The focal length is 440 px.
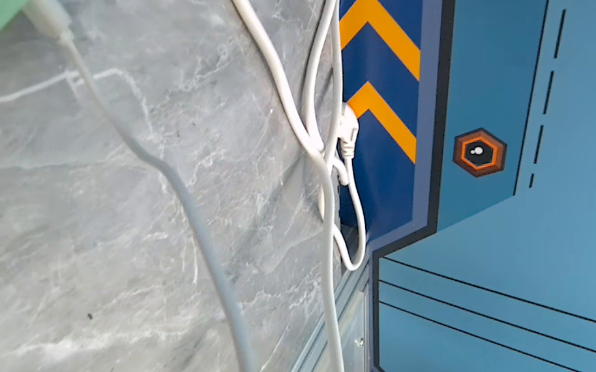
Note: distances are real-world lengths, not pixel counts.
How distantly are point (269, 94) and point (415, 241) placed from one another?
0.991 feet

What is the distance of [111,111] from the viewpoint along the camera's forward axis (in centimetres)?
16.6

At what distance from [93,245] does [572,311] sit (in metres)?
0.472

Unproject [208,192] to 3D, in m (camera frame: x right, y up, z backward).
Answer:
(-0.050, -0.003, -0.235)

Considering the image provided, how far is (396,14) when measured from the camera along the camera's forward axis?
39.2 cm

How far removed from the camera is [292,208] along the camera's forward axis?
0.334 metres

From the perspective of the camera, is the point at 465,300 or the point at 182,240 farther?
the point at 465,300

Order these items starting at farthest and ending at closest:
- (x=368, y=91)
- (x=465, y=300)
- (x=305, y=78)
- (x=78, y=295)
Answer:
(x=465, y=300) → (x=368, y=91) → (x=305, y=78) → (x=78, y=295)

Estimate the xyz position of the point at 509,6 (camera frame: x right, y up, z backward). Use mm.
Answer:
(163, 133, -351)

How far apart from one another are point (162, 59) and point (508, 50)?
11.74 inches

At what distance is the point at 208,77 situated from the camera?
216 millimetres

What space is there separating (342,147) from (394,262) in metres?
0.160

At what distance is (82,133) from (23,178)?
0.086 ft

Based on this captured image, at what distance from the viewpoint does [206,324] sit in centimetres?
25.9

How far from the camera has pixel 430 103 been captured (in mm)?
421

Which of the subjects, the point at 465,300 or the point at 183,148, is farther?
the point at 465,300

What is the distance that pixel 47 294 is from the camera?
15.8 centimetres

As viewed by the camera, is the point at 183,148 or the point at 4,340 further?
the point at 183,148

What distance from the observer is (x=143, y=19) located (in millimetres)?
172

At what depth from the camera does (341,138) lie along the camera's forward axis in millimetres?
455

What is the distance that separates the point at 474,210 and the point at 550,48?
16.1 centimetres

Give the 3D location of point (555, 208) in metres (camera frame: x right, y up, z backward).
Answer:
(0.231, -0.018, -0.422)

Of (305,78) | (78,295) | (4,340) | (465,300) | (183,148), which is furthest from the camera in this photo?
(465,300)
